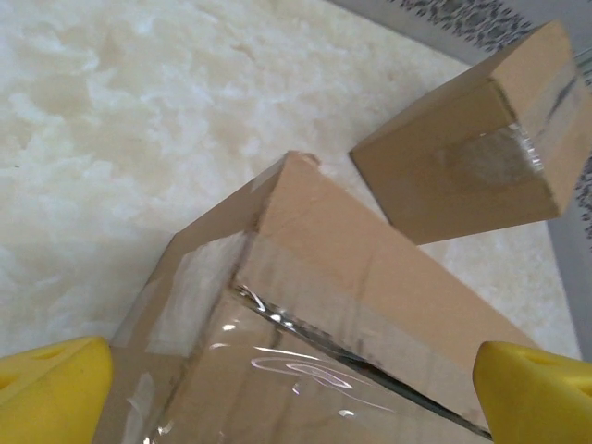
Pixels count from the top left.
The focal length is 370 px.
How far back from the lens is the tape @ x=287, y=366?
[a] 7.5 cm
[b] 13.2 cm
b
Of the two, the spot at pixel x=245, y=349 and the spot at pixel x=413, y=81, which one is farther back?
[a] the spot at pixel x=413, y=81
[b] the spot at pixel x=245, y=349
a
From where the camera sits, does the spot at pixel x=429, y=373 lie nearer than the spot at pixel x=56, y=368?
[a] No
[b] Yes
a
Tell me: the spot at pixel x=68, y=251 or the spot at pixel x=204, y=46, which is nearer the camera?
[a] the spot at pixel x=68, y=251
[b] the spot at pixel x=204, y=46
a
